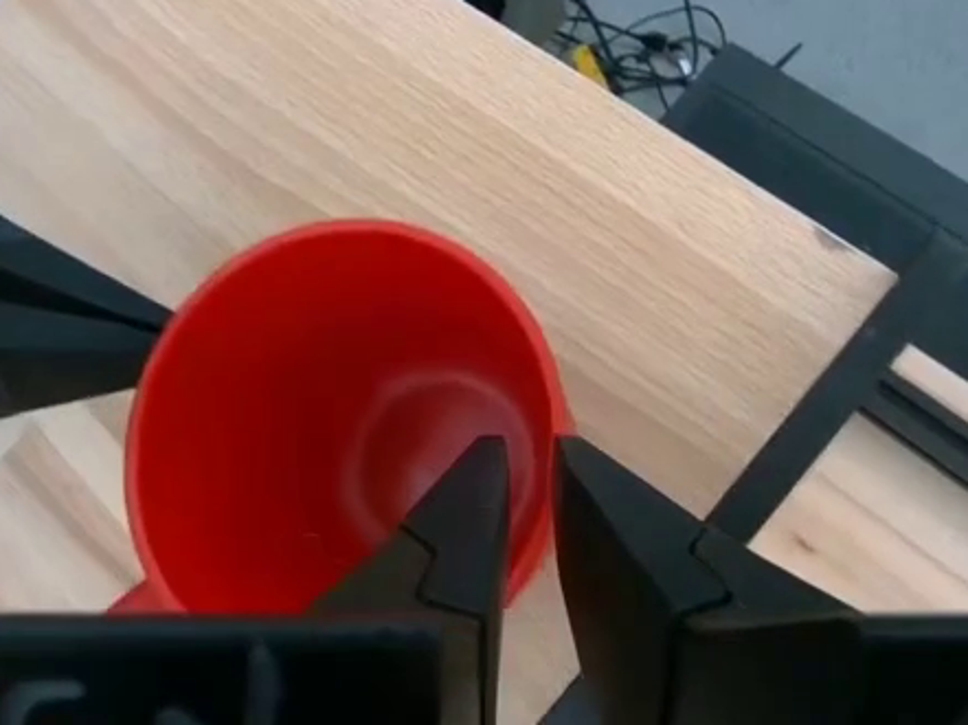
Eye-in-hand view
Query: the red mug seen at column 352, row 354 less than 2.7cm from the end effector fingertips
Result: no
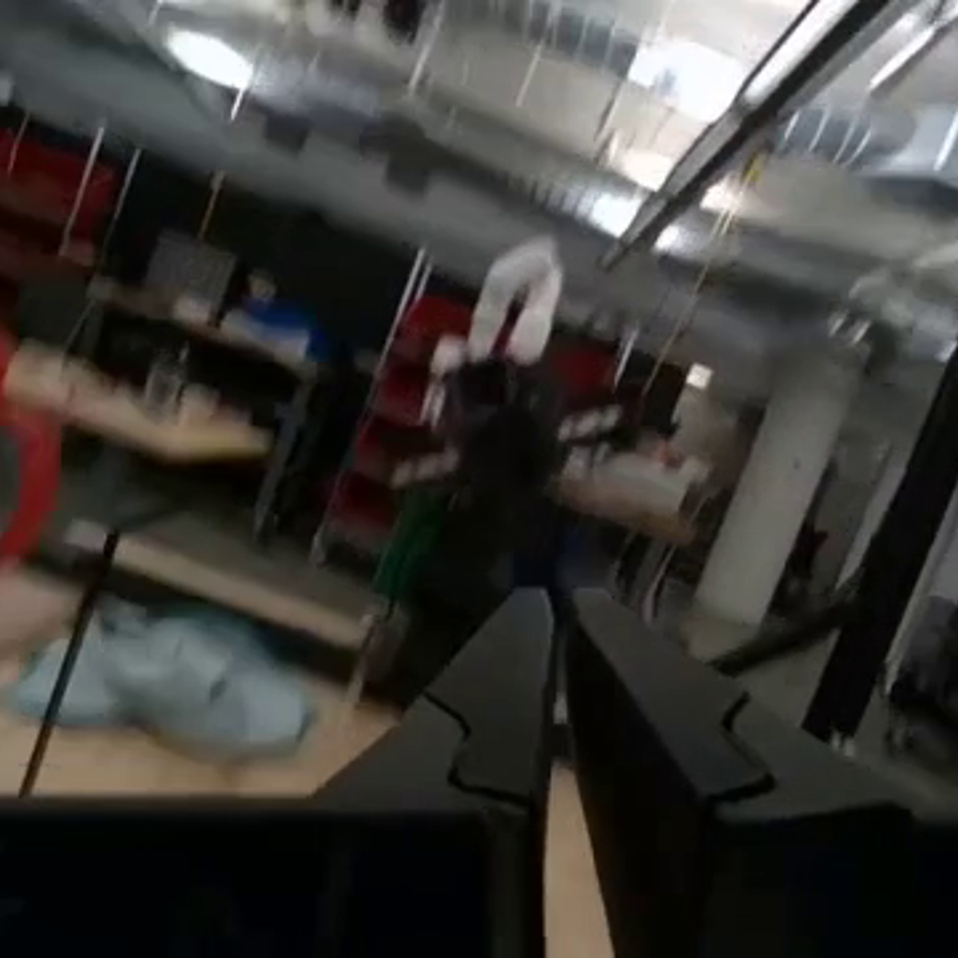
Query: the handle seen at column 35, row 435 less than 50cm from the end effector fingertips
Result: yes
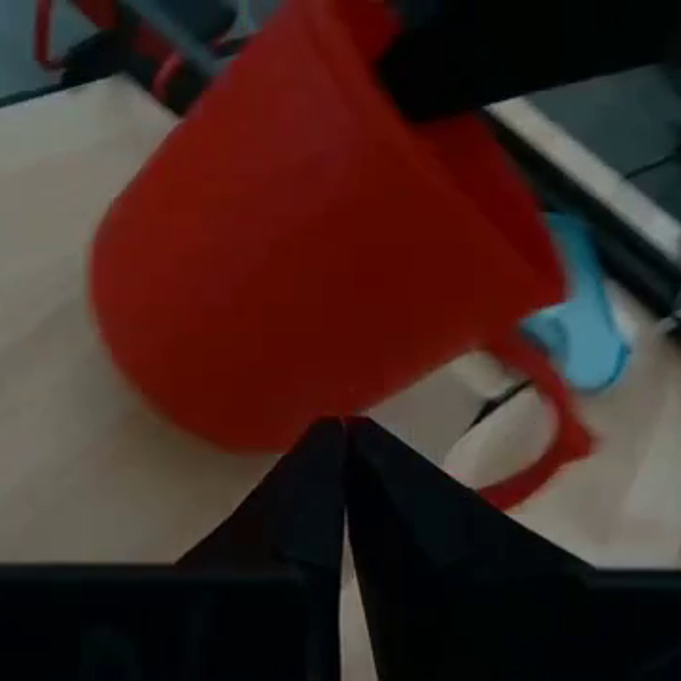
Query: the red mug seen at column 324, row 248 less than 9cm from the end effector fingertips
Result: yes
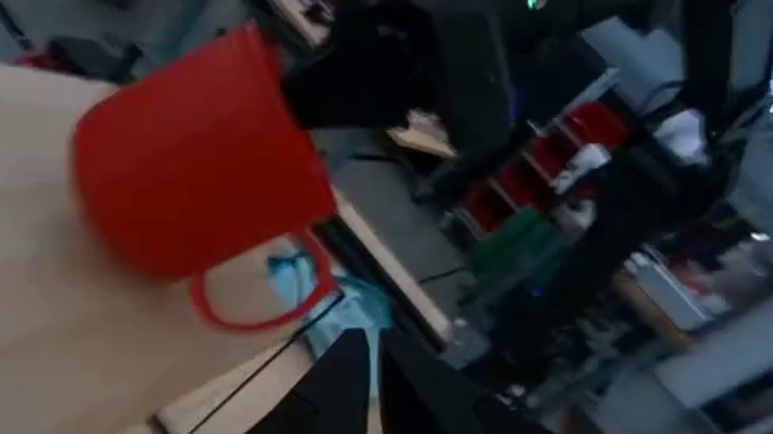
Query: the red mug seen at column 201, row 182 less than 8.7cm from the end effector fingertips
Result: no
